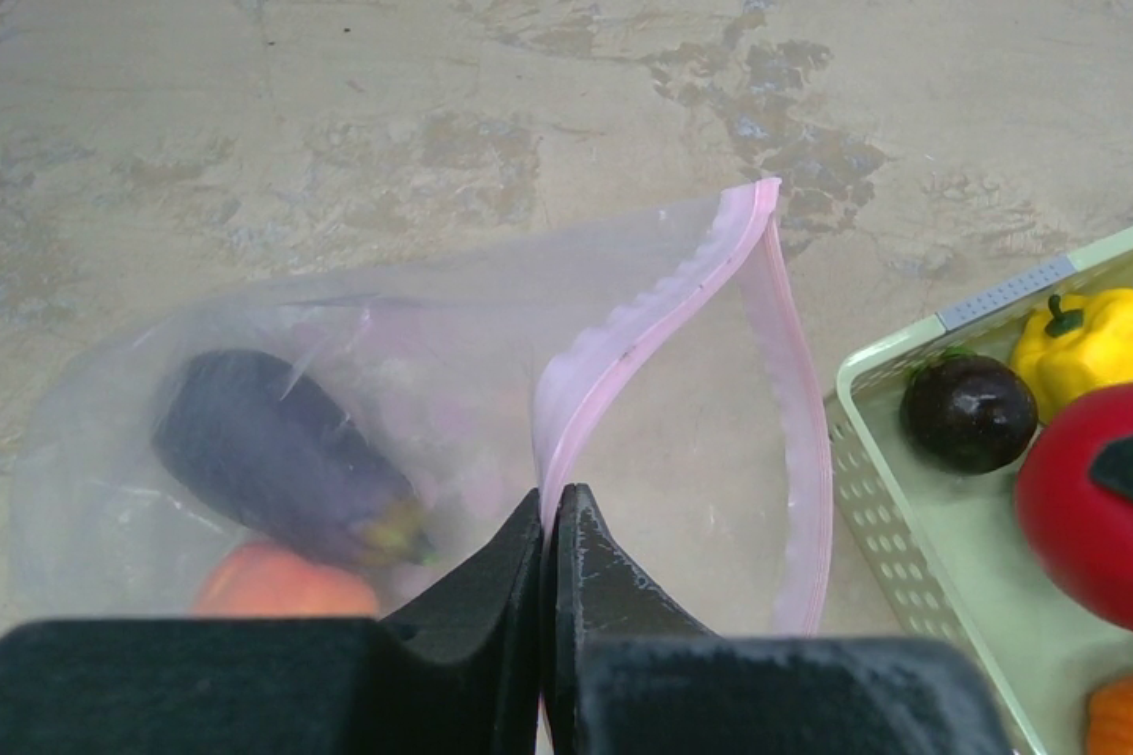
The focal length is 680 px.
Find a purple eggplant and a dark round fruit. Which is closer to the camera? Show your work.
Purple eggplant: at (274, 456), depth ≈ 29.4 cm
Dark round fruit: at (970, 412), depth ≈ 33.5 cm
Depths: 29.4 < 33.5
Answer: purple eggplant
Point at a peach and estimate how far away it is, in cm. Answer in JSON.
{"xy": [274, 585], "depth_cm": 27.5}
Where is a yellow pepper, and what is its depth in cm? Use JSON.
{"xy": [1100, 338], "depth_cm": 33.8}
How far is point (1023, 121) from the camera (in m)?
0.454
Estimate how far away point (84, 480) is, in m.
0.355
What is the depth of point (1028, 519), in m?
0.215
